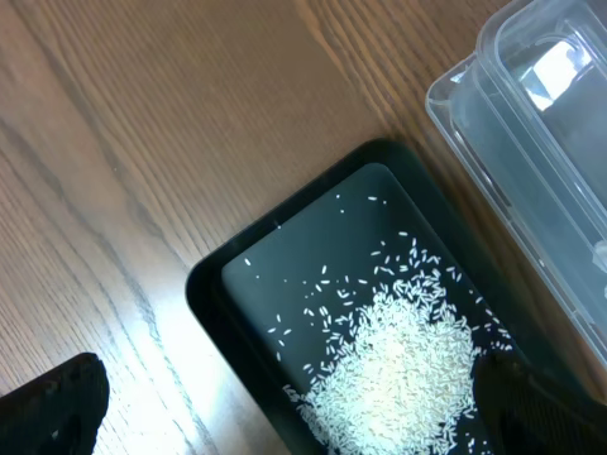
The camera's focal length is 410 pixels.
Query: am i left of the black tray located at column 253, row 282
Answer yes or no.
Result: No.
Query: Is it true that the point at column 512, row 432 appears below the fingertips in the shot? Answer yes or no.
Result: Yes.
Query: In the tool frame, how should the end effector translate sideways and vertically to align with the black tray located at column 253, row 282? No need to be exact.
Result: Shift 1 in left and 4 in down.
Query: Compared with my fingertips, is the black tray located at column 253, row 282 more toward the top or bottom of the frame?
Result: The black tray located at column 253, row 282 is closer to the top edge than the fingertips.
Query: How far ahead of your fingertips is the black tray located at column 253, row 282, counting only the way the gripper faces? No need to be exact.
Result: 8 in ahead.
